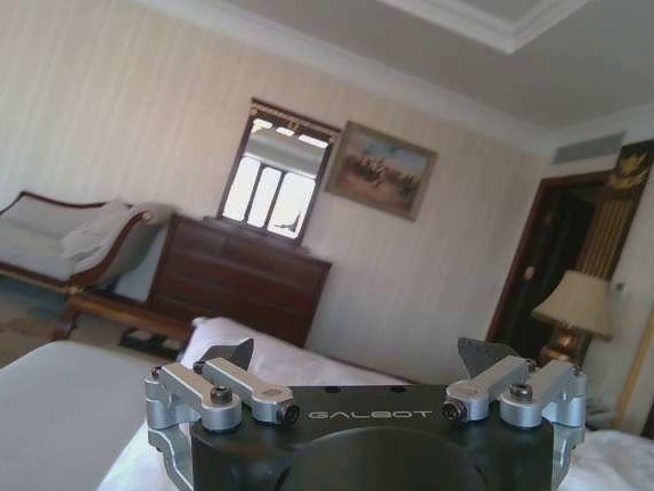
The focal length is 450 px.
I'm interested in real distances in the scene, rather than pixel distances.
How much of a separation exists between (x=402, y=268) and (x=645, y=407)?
194.9 centimetres

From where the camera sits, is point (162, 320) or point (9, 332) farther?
point (9, 332)

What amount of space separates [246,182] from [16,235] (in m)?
1.61

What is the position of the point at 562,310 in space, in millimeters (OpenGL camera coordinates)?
(1330, -367, -2510)

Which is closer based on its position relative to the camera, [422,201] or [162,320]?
[162,320]

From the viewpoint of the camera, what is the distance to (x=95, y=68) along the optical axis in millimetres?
3424

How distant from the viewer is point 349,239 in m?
3.74

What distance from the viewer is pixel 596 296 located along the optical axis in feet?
8.10

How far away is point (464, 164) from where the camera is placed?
12.482 ft

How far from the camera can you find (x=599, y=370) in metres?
2.59

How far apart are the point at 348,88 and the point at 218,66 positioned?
104.2 cm

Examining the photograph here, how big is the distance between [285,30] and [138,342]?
100.40 inches

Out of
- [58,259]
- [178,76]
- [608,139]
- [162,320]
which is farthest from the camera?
[178,76]

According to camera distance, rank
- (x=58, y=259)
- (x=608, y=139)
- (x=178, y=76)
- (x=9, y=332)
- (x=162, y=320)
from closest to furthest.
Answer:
(x=162, y=320) → (x=9, y=332) → (x=58, y=259) → (x=608, y=139) → (x=178, y=76)

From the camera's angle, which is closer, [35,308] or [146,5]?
[35,308]

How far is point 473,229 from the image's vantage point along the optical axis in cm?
385.5

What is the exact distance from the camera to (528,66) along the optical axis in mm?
2878

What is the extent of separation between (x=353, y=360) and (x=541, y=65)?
2.58 metres

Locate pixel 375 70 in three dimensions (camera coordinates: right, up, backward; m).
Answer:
(0.395, 1.426, -3.634)

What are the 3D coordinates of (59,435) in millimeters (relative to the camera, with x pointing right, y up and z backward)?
(-615, -439, -1036)

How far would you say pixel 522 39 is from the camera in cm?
263.5

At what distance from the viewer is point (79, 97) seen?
134.79 inches

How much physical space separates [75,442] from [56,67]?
10.854ft
